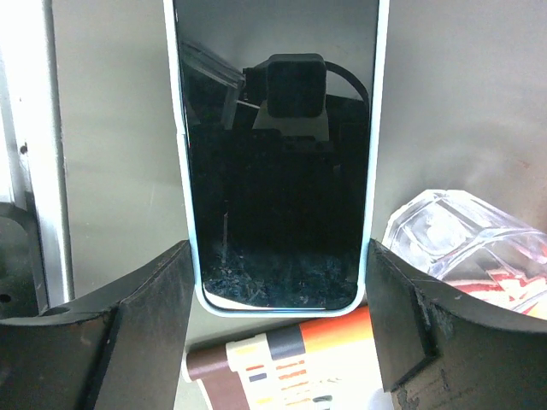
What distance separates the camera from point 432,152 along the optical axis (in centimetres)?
18.6

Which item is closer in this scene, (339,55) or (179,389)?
(339,55)

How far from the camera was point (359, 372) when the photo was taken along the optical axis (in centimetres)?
27.3

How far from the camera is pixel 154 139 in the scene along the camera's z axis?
0.503 ft

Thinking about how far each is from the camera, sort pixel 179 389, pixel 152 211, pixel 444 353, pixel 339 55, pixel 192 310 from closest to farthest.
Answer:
pixel 444 353 → pixel 339 55 → pixel 152 211 → pixel 192 310 → pixel 179 389

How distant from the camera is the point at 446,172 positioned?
0.195 meters

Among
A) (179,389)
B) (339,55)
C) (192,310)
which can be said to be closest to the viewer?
(339,55)

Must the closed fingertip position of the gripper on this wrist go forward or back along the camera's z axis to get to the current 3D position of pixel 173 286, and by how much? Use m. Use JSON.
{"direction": "back", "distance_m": 0.035}

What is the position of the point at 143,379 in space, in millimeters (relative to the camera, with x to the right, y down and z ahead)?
(-36, 47, 89)

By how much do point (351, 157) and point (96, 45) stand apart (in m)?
0.109

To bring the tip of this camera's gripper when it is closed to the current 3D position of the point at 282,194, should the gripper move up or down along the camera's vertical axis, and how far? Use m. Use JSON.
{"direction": "up", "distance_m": 0.023}

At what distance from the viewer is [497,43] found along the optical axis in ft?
0.532

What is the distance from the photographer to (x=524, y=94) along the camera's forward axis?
17.9cm

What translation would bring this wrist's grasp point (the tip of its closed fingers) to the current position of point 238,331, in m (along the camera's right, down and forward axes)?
(-0.027, 0.066, 0.076)

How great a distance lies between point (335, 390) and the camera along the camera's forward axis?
0.282 metres

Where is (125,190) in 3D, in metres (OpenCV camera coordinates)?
(-0.075, -0.008, 0.163)

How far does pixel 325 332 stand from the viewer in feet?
0.742

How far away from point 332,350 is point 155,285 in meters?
0.181

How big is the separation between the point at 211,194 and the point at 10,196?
3.97 inches

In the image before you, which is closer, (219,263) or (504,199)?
(219,263)

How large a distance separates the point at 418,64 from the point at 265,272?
0.122 m

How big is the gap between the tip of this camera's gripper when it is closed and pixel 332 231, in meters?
0.027

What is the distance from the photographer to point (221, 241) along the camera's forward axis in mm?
137

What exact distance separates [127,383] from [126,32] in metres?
0.124

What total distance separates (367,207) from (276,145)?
4.3 centimetres

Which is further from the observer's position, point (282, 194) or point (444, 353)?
point (282, 194)

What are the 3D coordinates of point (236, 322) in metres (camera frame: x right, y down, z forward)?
(-0.028, 0.078, 0.221)
